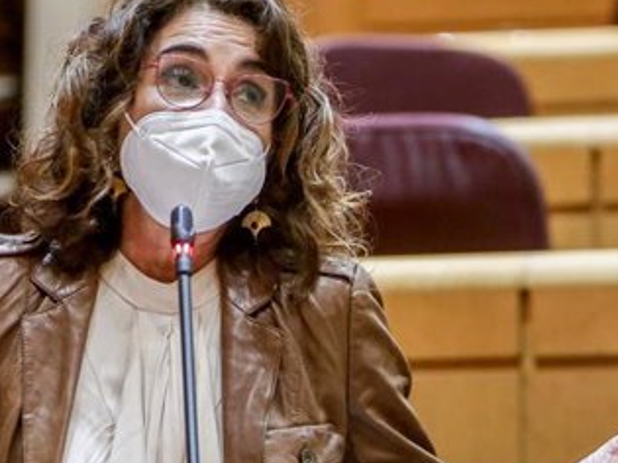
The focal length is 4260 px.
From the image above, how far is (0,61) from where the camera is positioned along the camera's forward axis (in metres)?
9.63

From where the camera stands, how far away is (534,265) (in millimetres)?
4528

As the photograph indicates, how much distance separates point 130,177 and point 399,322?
1.86 m

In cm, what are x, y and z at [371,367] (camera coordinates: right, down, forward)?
(4, 9, 283)

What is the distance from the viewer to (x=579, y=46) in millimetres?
7212

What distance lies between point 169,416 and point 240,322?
3.6 inches

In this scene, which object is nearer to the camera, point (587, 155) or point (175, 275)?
point (175, 275)

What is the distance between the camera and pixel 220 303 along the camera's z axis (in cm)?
285

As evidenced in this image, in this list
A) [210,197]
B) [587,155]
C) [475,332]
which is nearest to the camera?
[210,197]

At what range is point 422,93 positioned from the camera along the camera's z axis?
609 centimetres

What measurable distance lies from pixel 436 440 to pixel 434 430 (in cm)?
1

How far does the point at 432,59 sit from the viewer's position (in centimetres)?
610

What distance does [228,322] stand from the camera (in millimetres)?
2811

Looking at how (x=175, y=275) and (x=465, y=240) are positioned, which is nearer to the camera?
(x=175, y=275)

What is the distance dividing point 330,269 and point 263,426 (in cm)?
18

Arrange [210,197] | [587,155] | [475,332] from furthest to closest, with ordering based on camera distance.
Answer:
[587,155] > [475,332] > [210,197]

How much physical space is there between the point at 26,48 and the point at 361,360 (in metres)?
6.78

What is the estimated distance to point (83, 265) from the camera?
2.87 metres

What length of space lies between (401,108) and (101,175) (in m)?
3.22

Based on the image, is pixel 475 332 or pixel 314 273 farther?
pixel 475 332

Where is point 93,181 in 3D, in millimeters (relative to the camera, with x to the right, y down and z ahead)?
(-146, -34, 2887)

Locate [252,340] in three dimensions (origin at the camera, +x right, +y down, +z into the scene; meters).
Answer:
(-0.04, 0.07, 2.80)

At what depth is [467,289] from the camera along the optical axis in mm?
4522
